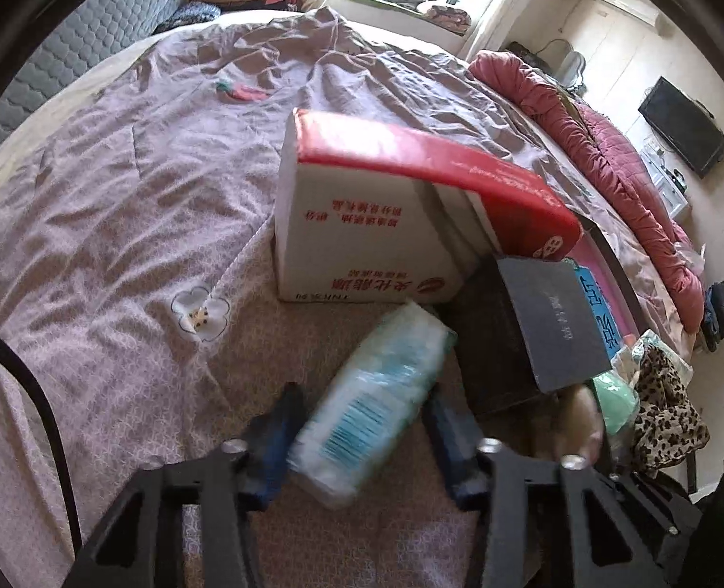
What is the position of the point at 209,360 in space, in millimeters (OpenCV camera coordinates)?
(-67, 29, 116)

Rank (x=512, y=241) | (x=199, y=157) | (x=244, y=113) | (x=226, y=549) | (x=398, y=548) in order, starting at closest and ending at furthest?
(x=226, y=549) → (x=398, y=548) → (x=512, y=241) → (x=199, y=157) → (x=244, y=113)

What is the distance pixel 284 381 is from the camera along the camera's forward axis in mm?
125

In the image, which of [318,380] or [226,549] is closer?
[226,549]

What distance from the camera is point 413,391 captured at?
102 mm

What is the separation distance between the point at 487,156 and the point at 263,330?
0.161 meters

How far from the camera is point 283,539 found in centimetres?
8.3

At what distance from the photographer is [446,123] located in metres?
0.393

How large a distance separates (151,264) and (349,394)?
127mm

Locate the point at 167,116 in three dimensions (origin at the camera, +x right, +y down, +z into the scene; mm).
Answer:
(-194, -183, 208)

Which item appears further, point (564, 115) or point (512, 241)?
point (564, 115)

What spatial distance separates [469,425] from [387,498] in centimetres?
5.9

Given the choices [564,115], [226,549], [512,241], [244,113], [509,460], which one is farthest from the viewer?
[564,115]

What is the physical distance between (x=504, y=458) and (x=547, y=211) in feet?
0.445

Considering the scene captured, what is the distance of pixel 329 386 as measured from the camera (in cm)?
13.2

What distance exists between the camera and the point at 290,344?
0.446 feet

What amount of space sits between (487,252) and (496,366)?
59 mm

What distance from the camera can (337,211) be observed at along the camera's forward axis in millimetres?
110

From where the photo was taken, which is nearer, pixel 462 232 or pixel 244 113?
pixel 462 232

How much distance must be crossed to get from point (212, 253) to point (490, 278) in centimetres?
14.9

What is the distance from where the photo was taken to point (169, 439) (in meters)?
0.091

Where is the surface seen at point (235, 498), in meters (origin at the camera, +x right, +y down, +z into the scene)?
(-0.031, 0.048, 0.053)

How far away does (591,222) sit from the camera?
0.316m
